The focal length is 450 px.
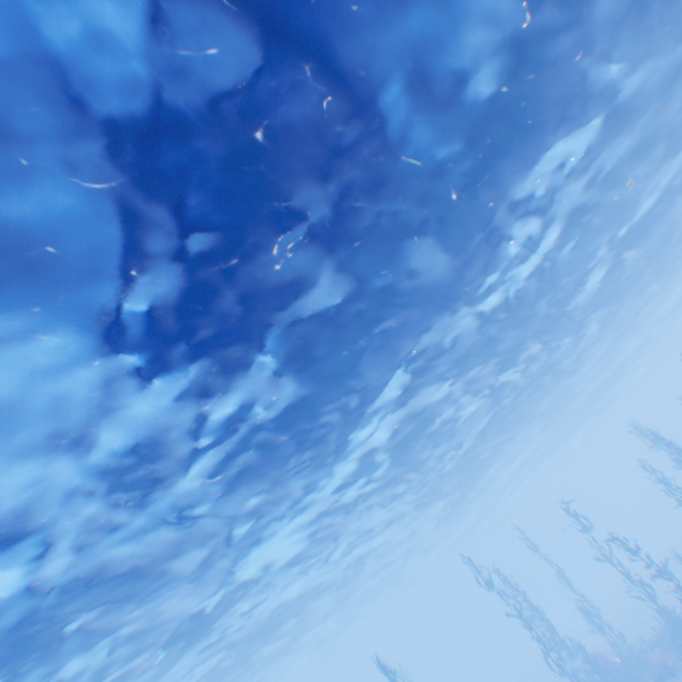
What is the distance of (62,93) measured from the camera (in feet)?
16.1

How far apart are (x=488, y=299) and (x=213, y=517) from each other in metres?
11.6

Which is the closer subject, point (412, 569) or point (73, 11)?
point (73, 11)

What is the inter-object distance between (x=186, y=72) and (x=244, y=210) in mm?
2299

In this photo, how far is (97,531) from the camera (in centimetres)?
1101

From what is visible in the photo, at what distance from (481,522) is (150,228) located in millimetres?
62030

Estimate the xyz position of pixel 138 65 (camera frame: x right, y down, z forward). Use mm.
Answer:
(-2455, -3340, 5189)

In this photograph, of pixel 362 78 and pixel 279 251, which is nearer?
pixel 362 78

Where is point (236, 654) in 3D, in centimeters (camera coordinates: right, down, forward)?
(-662, 1945, 2838)

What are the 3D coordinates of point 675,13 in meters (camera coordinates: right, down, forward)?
(8.11, -8.00, 11.28)

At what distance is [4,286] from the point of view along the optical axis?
5.90 meters

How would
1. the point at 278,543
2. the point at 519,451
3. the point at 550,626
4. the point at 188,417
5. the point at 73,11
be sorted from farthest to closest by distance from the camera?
the point at 519,451, the point at 550,626, the point at 278,543, the point at 188,417, the point at 73,11

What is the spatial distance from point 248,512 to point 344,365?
671 centimetres

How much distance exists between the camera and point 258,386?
36.3 ft

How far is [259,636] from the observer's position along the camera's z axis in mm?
28928

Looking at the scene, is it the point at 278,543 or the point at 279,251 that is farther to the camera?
the point at 278,543

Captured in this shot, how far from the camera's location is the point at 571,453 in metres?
69.3

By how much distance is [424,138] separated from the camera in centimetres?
892

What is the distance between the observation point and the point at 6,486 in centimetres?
827

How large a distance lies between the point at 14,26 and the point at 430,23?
597 cm

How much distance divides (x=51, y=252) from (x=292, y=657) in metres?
47.1

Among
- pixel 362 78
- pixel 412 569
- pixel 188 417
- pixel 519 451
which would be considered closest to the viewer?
pixel 362 78

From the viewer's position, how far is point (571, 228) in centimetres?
1606
